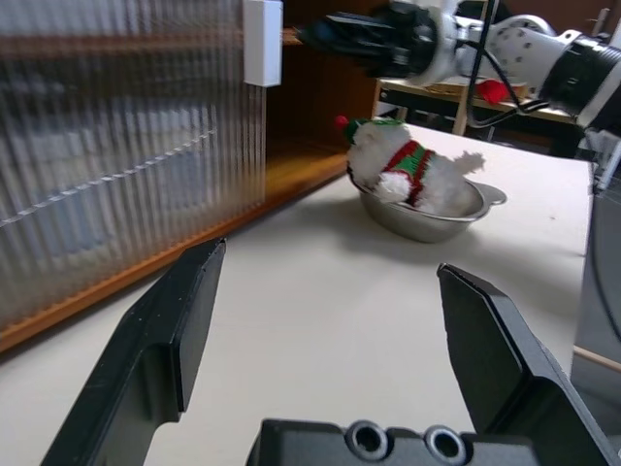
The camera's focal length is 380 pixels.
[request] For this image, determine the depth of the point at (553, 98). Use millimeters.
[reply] Somewhere near 322 mm.
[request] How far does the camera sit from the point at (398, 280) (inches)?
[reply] Maybe 12.0 in.
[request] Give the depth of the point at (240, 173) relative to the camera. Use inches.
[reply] It's 12.7 in away.
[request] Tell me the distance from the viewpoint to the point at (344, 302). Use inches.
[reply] Approximately 11.0 in.
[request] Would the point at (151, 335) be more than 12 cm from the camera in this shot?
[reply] no
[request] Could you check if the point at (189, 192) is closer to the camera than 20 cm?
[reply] no
